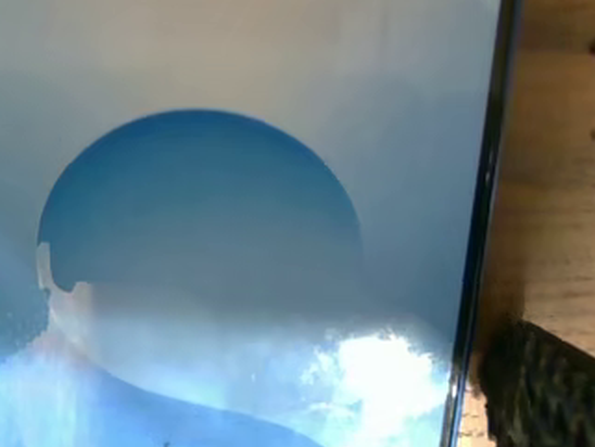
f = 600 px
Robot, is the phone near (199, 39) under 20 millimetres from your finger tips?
no
